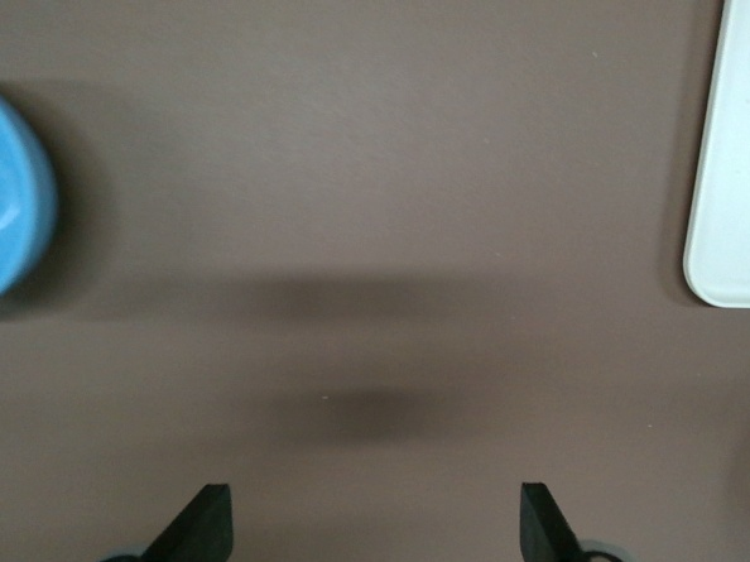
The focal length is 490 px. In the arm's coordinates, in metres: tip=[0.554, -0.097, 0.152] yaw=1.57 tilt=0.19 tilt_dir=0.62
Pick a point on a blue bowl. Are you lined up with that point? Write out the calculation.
Blue bowl: at (27, 173)
Spot straight below the gripper: (364, 349)
Offset right in the picture ~ -0.153 m
Offset up in the picture ~ 0.110 m
Picture right, in the arm's axes = (cos(yaw), sin(yaw)) = (cos(1.57), sin(1.57)) = (0.001, 1.000)
Picture up, in the arm's axes = (-sin(yaw), cos(yaw)) = (-1.000, 0.001)
Move = offset right * picture right + offset up * picture up = -0.153 * (0.001, 1.000) + 0.110 * (-1.000, 0.001) = (-0.110, -0.153) m
Target = tip + move = (0.554, -0.097) + (-0.110, -0.153) = (0.444, -0.250) m
Distance to move = sqrt((-0.110)**2 + (-0.153)**2) = 0.188 m
Lined up (within 0.02 m)? 0.188 >= 0.02, so no
